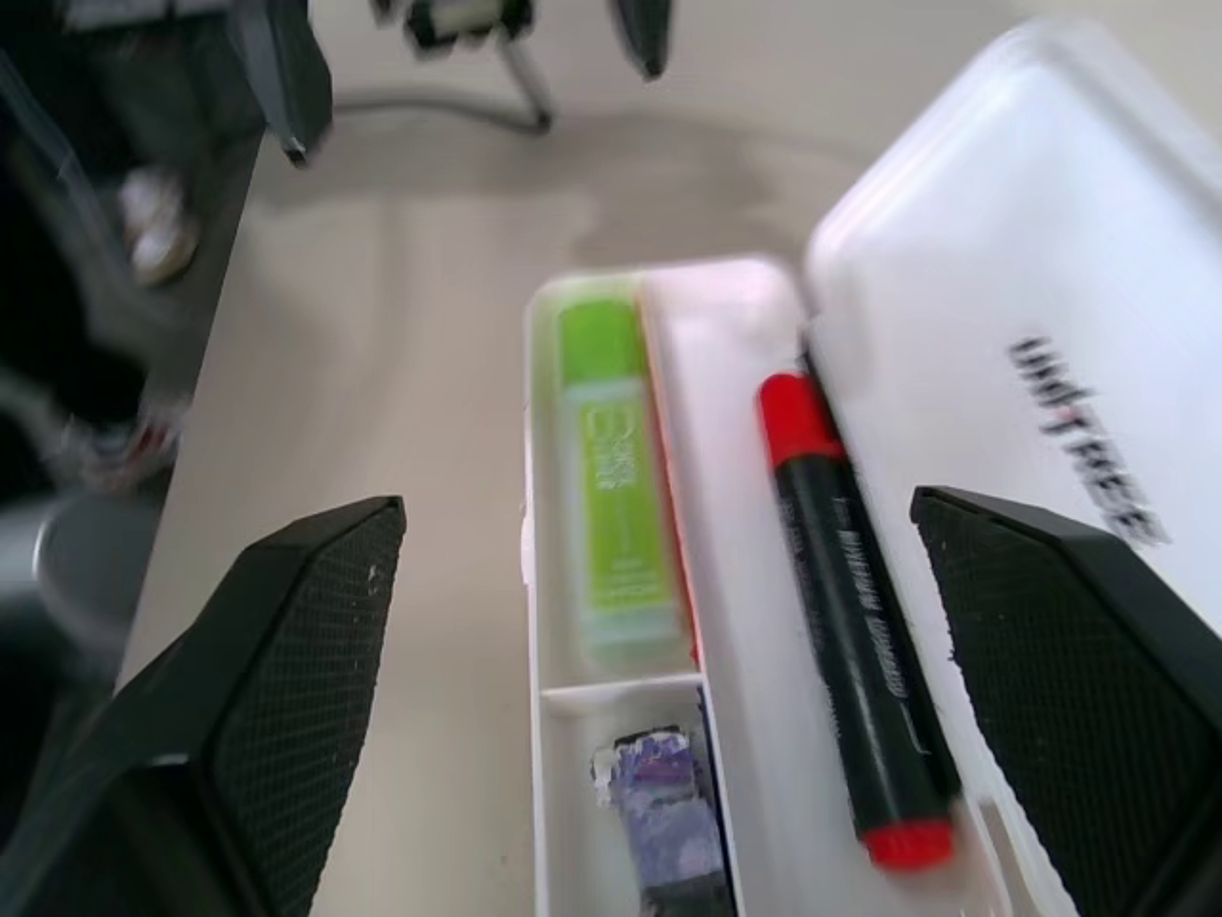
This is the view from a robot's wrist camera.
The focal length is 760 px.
The red marker: how wide? Use centimetres. Leave out the unit.
Answer:
2.2
What would the red marker measure tip to tip? Use centimetres. Leave out the unit.
Answer:
13.1
In this picture, how far from the camera is the red marker? Use centimetres. Leave out the unit.
Answer:
17.1
